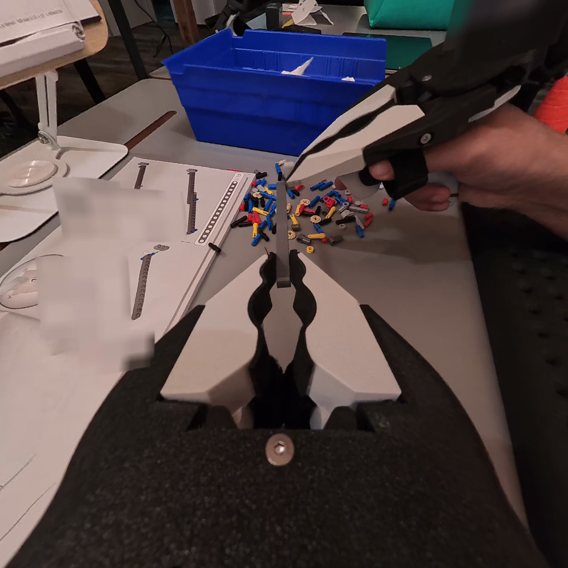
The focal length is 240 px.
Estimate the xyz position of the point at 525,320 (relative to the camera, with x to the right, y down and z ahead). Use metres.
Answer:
(0.197, 0.030, 0.195)

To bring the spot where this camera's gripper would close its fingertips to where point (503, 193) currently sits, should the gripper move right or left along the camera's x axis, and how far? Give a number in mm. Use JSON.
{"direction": "right", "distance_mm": 181}

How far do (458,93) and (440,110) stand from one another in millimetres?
14

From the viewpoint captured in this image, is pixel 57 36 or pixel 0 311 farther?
pixel 57 36

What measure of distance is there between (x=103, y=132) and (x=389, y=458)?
0.586 meters

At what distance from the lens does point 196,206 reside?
30.0 centimetres

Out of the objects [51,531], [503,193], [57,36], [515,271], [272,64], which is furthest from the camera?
[272,64]

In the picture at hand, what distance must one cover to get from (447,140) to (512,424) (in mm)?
201

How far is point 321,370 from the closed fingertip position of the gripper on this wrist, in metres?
0.092

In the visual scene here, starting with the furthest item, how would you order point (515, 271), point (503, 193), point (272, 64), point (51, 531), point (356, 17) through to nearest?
point (356, 17)
point (272, 64)
point (515, 271)
point (503, 193)
point (51, 531)

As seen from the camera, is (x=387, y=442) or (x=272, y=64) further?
(x=272, y=64)

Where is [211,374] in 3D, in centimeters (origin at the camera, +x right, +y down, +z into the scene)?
(-2.1, 2.6, 6.9)

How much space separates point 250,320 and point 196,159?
1.213 ft

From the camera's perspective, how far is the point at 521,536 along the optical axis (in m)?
0.042

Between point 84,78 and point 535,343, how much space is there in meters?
2.706

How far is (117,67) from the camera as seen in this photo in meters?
2.730

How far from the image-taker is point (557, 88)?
1.320 meters

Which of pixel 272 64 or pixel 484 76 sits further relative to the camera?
pixel 272 64

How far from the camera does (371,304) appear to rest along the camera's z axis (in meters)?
0.226

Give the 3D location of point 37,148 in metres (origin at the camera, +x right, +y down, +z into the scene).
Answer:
(-0.388, -0.213, 0.375)

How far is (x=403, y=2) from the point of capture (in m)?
0.820

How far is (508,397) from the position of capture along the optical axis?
174mm

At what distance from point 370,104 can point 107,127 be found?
0.480 metres

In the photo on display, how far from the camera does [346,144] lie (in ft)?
0.559

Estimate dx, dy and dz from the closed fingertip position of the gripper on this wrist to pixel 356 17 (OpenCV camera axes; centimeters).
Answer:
(31.2, -113.2, 87.0)

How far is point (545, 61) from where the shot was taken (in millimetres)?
143

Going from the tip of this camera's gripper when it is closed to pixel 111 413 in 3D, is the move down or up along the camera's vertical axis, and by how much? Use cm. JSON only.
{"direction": "down", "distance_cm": 4.7}
